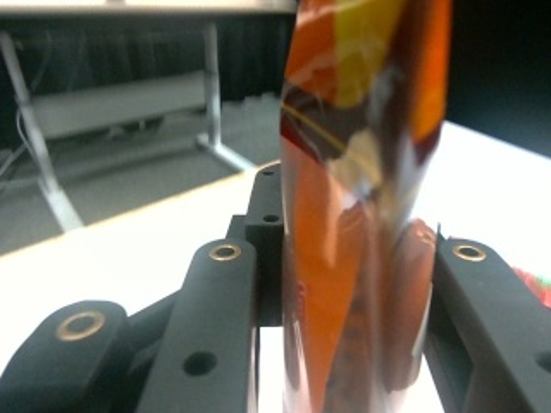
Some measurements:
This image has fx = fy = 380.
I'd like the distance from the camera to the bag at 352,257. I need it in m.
0.062 m

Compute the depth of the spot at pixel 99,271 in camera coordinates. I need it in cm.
30.7 cm

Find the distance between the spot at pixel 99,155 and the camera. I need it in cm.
190.7 cm

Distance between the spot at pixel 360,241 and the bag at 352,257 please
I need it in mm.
3 mm

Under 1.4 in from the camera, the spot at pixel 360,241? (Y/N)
N

